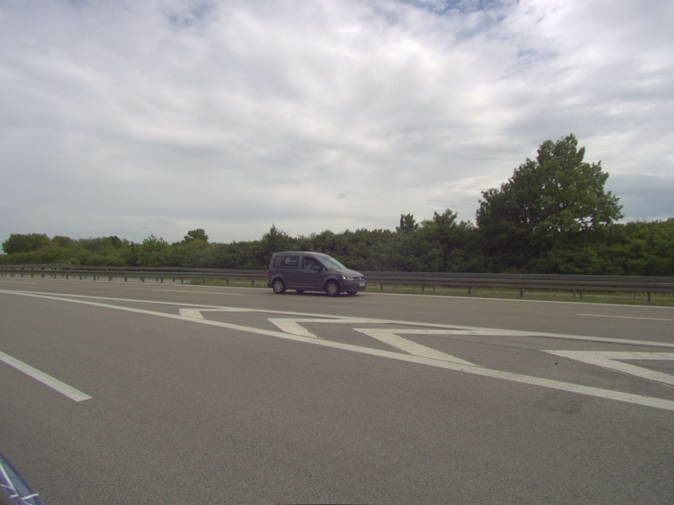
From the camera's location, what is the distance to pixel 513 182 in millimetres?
35505

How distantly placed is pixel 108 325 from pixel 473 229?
35195 millimetres

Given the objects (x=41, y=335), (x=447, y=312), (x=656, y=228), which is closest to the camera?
(x=41, y=335)

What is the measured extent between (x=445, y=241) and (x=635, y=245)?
14.6 m

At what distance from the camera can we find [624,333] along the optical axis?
7.98 meters

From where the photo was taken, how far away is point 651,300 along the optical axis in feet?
52.7

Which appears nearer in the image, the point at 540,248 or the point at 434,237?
the point at 540,248

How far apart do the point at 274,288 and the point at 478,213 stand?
25026mm

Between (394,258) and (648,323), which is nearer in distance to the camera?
(648,323)

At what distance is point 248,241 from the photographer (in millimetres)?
54250

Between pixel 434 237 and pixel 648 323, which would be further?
pixel 434 237

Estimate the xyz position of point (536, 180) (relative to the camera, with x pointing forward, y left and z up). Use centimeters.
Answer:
(3632, -1705, 599)

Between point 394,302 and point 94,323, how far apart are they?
29.6 ft

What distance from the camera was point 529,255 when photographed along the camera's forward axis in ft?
115

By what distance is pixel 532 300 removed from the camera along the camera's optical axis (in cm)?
1546

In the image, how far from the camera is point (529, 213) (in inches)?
1359

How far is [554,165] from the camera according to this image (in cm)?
3335

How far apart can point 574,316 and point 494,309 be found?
2144mm

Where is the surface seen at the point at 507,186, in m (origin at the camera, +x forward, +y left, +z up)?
(36.15, -14.54, 5.46)

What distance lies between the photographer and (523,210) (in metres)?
35.1

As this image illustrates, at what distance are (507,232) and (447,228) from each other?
6.43 m

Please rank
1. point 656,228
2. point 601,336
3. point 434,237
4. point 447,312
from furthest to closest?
point 434,237, point 656,228, point 447,312, point 601,336

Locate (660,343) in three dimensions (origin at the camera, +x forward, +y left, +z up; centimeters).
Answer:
(709, -537, -147)
